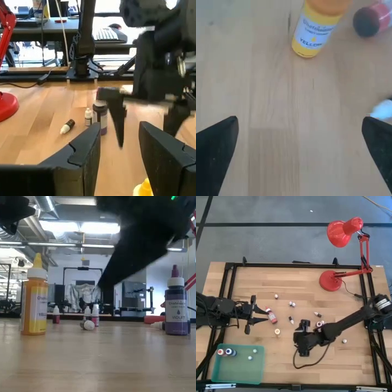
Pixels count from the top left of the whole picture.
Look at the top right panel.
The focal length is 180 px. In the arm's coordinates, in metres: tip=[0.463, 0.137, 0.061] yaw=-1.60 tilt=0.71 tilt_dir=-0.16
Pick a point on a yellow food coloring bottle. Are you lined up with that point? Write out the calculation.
Yellow food coloring bottle: pixel (318, 27)
Going straight down, the gripper lands at: (286, 139)
Error right in the image ≈ 0.020 m
Error up in the image ≈ 0.087 m
Image right, in the arm's axes = (cos(yaw), sin(yaw)) = (cos(-1.60), sin(-1.60)) = (-0.029, -1.000)
Image up, in the arm's axes = (-sin(yaw), cos(yaw)) = (1.000, -0.029)
Move = error right × image right + error up × image up = 0.020 × (-0.029, -1.000) + 0.087 × (1.000, -0.029) = (0.086, -0.023) m
Target = tip + move = (0.463, 0.137) + (0.086, -0.023) = (0.549, 0.114) m
Distance to move = √(0.086² + (-0.023)²) = 0.089 m
Lined up (within 0.02 m)? 0.089 ≥ 0.02, so no
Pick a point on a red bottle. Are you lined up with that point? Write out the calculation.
Red bottle: pixel (386, 13)
Going straight down, the gripper lands at: (286, 139)
Error right in the image ≈ 0.106 m
Error up in the image ≈ 0.133 m
Image right, in the arm's axes = (cos(yaw), sin(yaw)) = (cos(-1.60), sin(-1.60)) = (-0.029, -1.000)
Image up, in the arm's axes = (-sin(yaw), cos(yaw)) = (1.000, -0.029)
Move = error right × image right + error up × image up = 0.106 × (-0.029, -1.000) + 0.133 × (1.000, -0.029) = (0.130, -0.110) m
Target = tip + move = (0.463, 0.137) + (0.130, -0.110) = (0.593, 0.027) m
Distance to move = √(0.130² + (-0.110)²) = 0.170 m
Lined up (within 0.02 m)? 0.170 ≥ 0.02, so no
